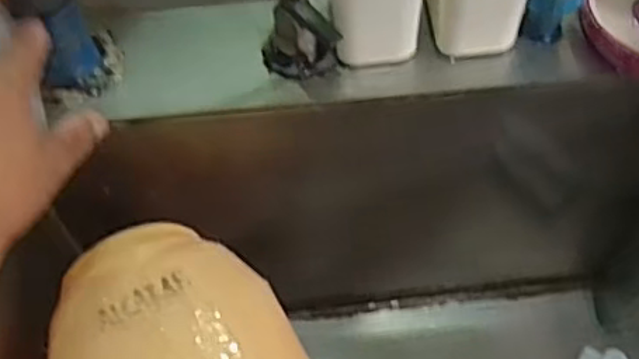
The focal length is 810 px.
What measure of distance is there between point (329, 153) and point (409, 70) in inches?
12.16

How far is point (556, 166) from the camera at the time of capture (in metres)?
0.866

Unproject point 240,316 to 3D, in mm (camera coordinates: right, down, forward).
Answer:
(-53, 92, 555)

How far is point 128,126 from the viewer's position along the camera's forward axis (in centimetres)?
58.4

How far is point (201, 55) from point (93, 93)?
3.18 inches

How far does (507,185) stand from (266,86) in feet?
1.358

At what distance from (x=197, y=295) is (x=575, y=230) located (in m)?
0.480

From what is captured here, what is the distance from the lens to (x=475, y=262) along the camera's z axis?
877mm

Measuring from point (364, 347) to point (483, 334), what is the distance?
126 millimetres

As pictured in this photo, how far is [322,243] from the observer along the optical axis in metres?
0.875

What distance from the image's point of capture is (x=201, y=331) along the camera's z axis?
21.36 inches

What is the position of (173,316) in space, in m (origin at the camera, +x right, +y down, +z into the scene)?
(-0.096, 0.091, 0.546)

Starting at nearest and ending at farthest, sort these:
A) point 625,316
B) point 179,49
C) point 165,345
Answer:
point 165,345
point 179,49
point 625,316

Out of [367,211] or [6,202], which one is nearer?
[6,202]

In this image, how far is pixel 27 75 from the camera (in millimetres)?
440

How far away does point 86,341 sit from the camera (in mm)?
536

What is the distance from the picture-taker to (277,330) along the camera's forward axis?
563mm

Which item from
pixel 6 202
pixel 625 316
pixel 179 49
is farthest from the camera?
pixel 625 316

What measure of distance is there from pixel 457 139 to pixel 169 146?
1.198 feet

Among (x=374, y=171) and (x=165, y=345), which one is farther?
(x=374, y=171)

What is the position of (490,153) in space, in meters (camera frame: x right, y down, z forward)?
(0.192, -0.029, 0.891)

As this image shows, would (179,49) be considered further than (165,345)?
Yes

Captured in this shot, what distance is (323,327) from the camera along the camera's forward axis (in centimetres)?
85.9
